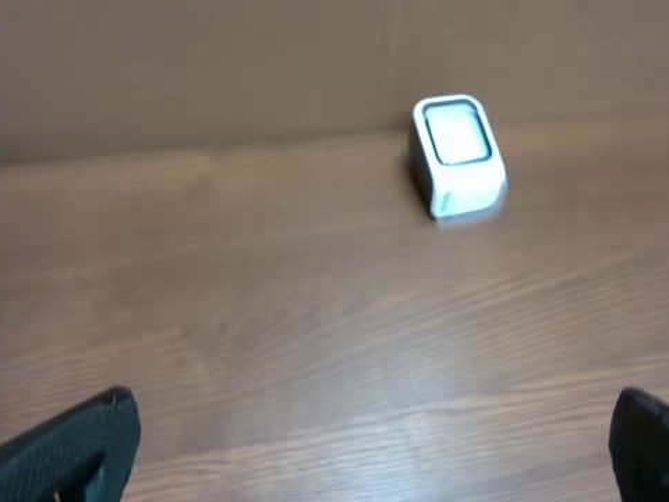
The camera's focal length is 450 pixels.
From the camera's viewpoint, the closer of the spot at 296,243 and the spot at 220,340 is the spot at 220,340.
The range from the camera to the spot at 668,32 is 57 cm.
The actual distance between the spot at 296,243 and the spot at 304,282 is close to 5 cm.
